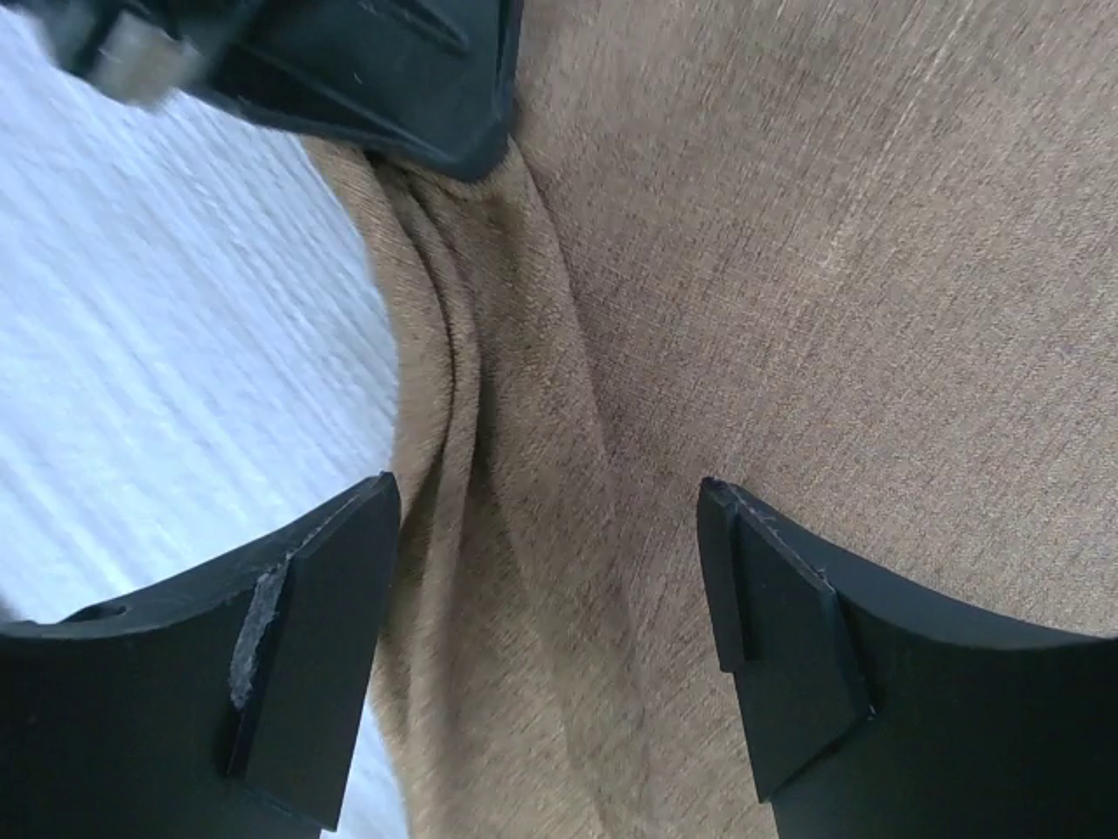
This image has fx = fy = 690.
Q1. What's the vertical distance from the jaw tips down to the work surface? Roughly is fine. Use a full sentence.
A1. The tool tip's height over the work surface is 4 cm.

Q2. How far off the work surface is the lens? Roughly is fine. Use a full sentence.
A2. The camera is 19 cm above the work surface.

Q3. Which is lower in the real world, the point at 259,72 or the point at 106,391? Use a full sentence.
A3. Of the point at 259,72 and the point at 106,391, the point at 106,391 is lower.

